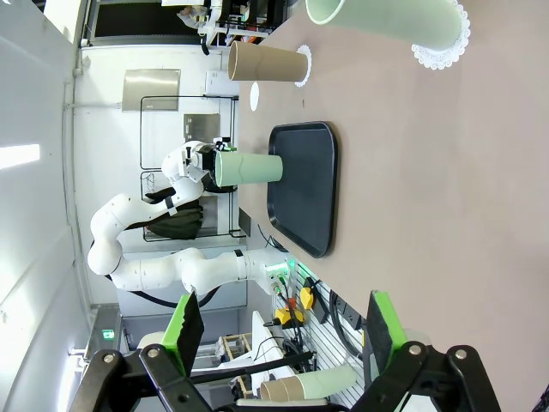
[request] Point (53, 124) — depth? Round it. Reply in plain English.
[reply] Depth: 3.0 metres.
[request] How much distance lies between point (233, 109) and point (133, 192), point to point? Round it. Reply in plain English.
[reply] They're about 1.9 metres apart.
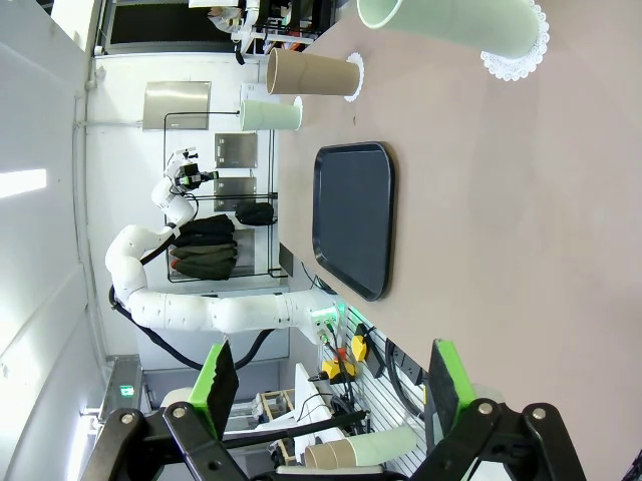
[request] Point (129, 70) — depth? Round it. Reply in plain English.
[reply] Depth: 3.6 metres.
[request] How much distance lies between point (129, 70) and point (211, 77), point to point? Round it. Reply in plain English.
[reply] They're about 1.0 metres apart.
